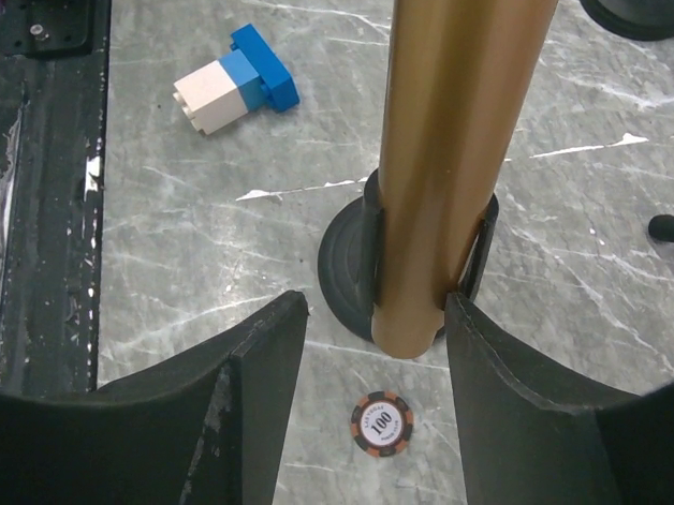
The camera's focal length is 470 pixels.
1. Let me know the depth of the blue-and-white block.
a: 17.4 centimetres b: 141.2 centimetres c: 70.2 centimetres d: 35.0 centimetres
d
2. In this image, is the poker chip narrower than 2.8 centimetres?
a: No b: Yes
a
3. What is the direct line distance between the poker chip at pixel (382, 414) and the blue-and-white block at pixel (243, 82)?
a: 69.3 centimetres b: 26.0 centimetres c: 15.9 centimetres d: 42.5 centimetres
b
